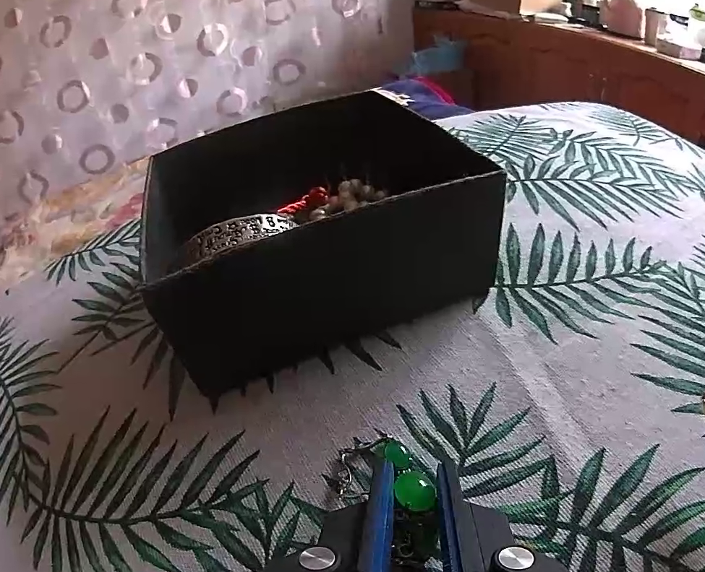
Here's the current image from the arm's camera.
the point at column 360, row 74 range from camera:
2019 millimeters
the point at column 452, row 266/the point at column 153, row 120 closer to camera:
the point at column 452, row 266
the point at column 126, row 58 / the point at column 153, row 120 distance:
328 millimeters
